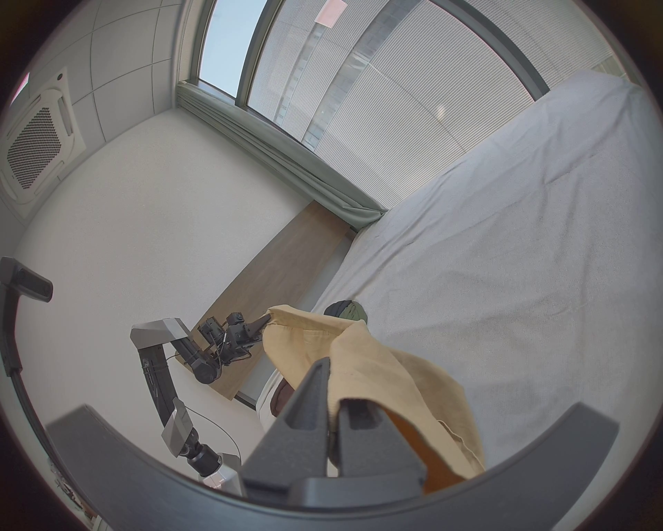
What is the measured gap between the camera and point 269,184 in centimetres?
137.7

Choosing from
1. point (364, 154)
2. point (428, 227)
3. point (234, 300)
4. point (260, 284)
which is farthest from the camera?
point (364, 154)

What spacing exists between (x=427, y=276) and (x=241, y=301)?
0.943 metres

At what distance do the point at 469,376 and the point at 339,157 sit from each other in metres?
1.450

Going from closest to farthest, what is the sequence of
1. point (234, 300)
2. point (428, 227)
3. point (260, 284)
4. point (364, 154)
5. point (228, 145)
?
point (428, 227)
point (234, 300)
point (260, 284)
point (364, 154)
point (228, 145)

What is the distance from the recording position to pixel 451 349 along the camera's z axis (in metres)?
0.252

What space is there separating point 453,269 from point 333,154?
1.258 metres

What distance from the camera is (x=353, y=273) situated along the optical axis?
91.9 cm

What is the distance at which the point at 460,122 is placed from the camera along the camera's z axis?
2.340 ft

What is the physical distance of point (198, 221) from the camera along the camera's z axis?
1.013m

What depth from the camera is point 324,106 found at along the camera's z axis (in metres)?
1.006

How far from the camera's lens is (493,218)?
335 mm

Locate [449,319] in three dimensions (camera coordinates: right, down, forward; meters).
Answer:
(0.225, 0.104, 0.297)

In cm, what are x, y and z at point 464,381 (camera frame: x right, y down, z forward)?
(19.7, 17.0, 19.6)

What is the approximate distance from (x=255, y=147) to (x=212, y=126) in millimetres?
603

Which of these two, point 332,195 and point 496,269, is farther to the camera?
point 332,195

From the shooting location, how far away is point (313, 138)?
1.209m

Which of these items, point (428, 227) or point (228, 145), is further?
point (228, 145)

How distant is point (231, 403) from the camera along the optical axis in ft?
2.402

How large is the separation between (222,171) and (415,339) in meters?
1.651

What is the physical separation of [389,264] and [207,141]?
186.1cm

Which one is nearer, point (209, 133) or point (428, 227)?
point (428, 227)

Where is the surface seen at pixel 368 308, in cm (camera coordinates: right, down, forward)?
(12.3, 14.2, 57.7)
